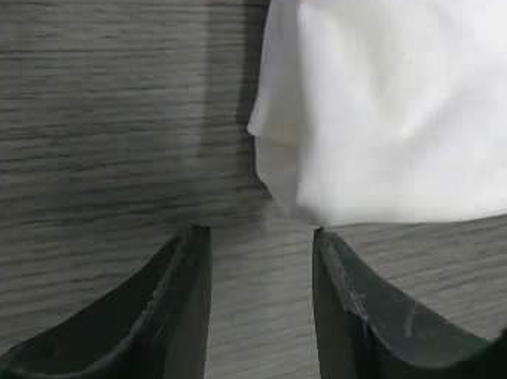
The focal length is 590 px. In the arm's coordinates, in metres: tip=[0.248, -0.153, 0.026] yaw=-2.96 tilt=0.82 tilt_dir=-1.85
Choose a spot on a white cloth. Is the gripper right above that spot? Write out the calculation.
White cloth: pixel (475, 58)
Going straight down, the gripper lands at: (239, 232)
Offset right in the image ≈ 0.058 m
Offset up in the image ≈ 0.047 m
Image right, in the arm's axes = (cos(yaw), sin(yaw)) = (cos(-2.96), sin(-2.96)) = (-0.984, -0.181)
Image up, in the arm's axes = (-sin(yaw), cos(yaw)) = (0.181, -0.984)
Move = offset right * image right + offset up * image up = 0.058 * (-0.984, -0.181) + 0.047 * (0.181, -0.984) = (-0.049, -0.057) m
Target = tip + move = (0.248, -0.153) + (-0.049, -0.057) = (0.199, -0.210) m
Distance to move = sqrt((-0.049)^2 + (-0.057)^2) = 0.075 m
Lined up (within 0.02 m)? 0.075 >= 0.02, so no
